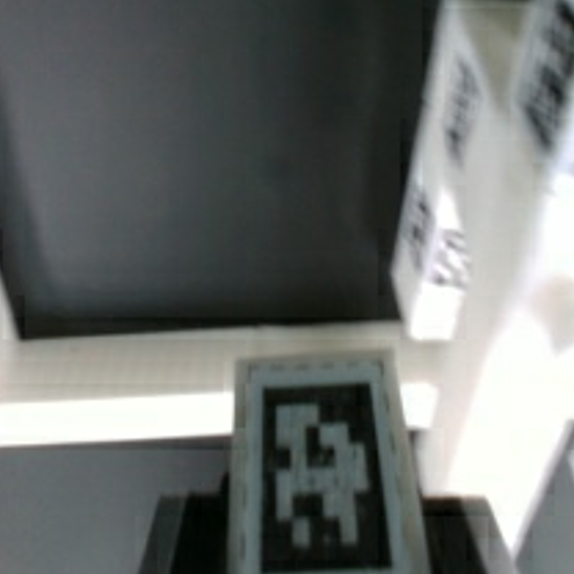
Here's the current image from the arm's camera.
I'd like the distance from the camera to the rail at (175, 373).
approximately 10.2in

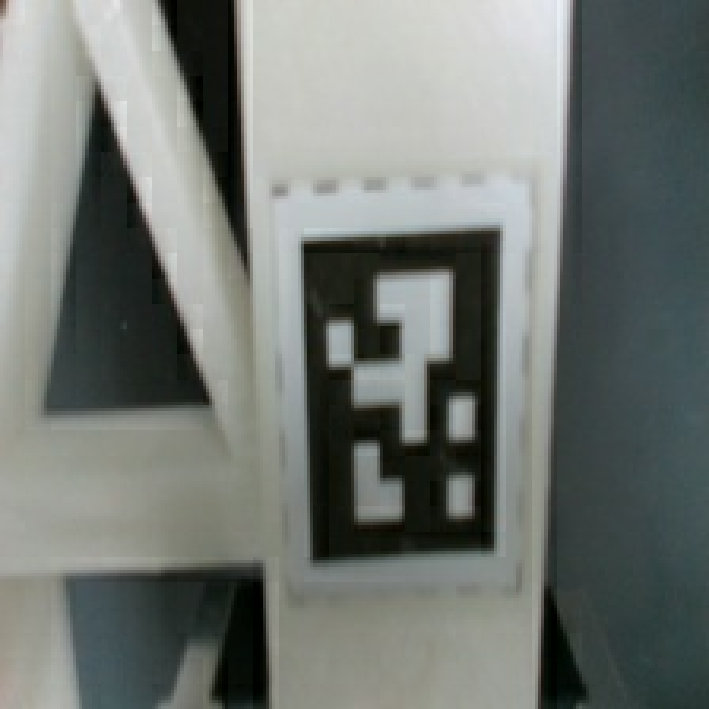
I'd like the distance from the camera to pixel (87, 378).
approximately 4.8in

